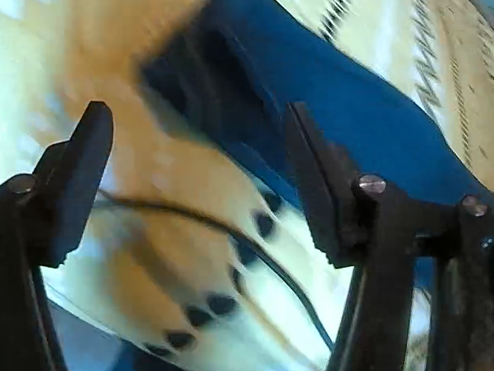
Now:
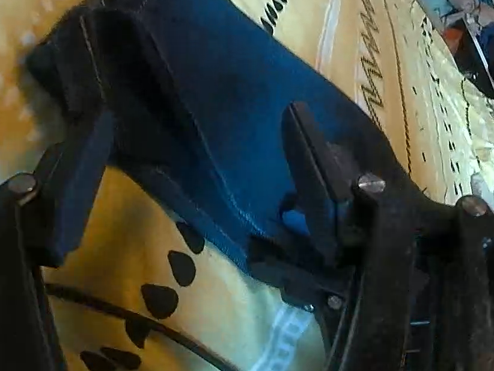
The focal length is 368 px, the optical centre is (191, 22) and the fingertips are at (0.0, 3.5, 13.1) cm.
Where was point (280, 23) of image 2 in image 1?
[341, 35]
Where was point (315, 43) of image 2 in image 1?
[373, 50]
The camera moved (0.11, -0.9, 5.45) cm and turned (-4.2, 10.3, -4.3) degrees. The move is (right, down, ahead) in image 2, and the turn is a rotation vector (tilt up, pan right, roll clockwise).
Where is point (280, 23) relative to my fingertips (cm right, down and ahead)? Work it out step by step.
In image 1: (341, 35)
Lens distortion: too large to triangulate
Depth ≈ 27.7 cm
Right of the camera = (x - centre x) · depth / focal length = (280 - 191) · 27.7 / 368 = 6.7 cm
Down from the camera = (y - centre y) · depth / focal length = (23 - 22) · 27.7 / 368 = 0.1 cm
From the fingertips = (right, down, depth) - fingertips = (6.7, 0.1, 27.7) - (0.0, 3.5, 13.1) = (6.7, -3.4, 14.6) cm
Would the fingertips close on that exact spot? no
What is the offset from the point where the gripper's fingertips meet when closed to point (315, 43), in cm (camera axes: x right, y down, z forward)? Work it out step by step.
In image 1: (373, 50)
Lens distortion: too large to triangulate
Depth ≈ 30.9 cm
Right of the camera ≈ 10.9 cm
Down from the camera ≈ 1.8 cm
From the fingertips = (right, down, depth) - fingertips = (10.9, 1.8, 30.9) - (0.0, 3.5, 13.1) = (10.9, -1.7, 17.8) cm
Would the fingertips close on that exact spot? no
